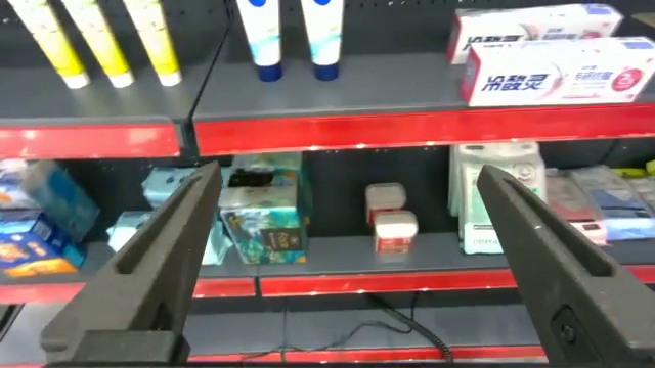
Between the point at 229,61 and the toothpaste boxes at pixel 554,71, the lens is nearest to the toothpaste boxes at pixel 554,71.
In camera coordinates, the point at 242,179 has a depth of 60.8 centimeters.
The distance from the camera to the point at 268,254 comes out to 65.7 centimeters.
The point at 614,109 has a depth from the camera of 38.9 centimeters.
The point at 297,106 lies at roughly 39.7 centimeters from the camera.
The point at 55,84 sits 45.2 centimeters from the camera.
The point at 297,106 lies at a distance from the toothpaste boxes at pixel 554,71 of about 28.6 centimeters.
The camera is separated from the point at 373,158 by 78.4 centimeters.
